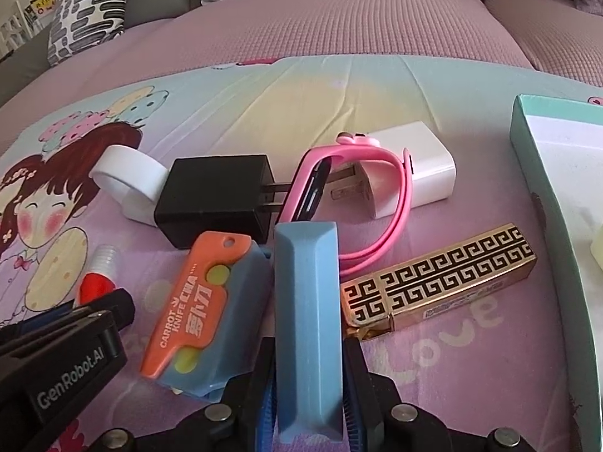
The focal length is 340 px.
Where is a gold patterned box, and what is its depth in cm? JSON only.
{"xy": [384, 301], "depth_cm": 11.9}
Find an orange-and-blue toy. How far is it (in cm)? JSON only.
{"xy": [205, 336], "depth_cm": 12.0}
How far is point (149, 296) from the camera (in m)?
0.16
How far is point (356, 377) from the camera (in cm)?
9.0
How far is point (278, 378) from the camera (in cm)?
9.2
